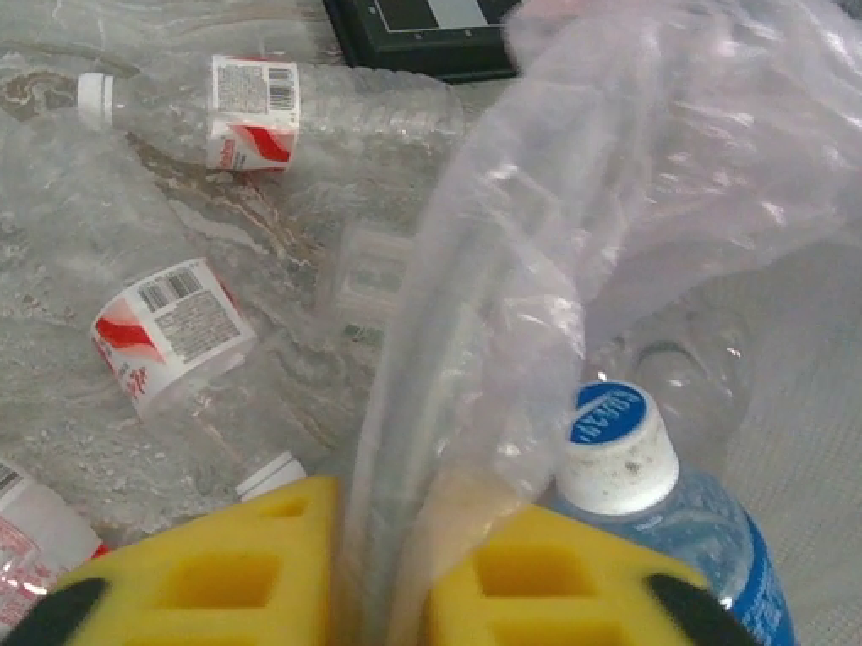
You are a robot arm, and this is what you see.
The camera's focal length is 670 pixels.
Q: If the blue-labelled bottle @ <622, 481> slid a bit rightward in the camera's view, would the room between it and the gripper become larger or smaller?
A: Larger.
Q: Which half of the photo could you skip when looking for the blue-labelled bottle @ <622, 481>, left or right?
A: Left.
